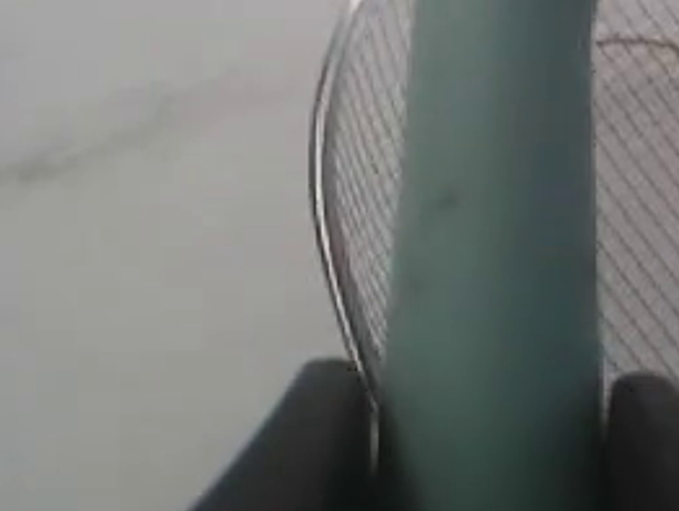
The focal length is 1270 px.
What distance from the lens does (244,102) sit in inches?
15.23

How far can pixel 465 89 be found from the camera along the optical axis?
0.12 m

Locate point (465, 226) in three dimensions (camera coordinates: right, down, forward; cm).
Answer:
(1.1, -0.2, 11.1)

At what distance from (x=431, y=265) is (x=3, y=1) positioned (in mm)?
305

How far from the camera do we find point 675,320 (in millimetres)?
385

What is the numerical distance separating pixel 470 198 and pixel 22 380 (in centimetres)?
28.7

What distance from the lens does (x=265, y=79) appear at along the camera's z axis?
387 millimetres

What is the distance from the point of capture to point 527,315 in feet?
0.36

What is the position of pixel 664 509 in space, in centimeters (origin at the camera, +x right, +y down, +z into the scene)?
(2.4, 1.9, 9.4)

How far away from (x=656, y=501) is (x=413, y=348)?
25mm

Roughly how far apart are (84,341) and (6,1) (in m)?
0.10

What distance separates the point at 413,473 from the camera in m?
0.11

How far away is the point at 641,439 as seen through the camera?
0.10 m

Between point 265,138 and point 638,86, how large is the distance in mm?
117

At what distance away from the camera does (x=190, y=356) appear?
38.0 centimetres

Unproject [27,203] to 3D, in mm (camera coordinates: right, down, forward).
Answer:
(-89, -16, 382)

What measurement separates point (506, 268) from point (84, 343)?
0.28 meters

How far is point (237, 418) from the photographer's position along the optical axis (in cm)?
37.9
